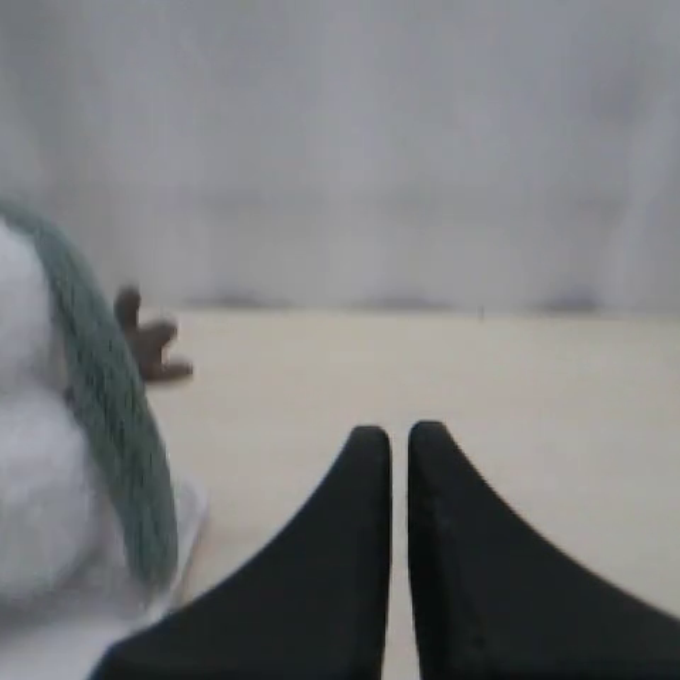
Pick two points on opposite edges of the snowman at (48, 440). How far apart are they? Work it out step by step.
Real size ≈ 18.4 cm
Edge pixels: (48, 227), (48, 591)
Apparent size = 591 - 227 = 364 px
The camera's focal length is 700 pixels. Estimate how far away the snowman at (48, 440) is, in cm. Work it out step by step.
Depth = focal length · real size / apparent size = 700 · 18.4 / 364 = 35.4 cm
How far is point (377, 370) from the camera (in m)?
0.640
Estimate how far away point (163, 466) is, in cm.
35.5
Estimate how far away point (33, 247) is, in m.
0.348
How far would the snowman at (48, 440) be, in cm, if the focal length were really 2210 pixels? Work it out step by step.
Depth = focal length · real size / apparent size = 2210 · 18.4 / 364 = 111.7 cm
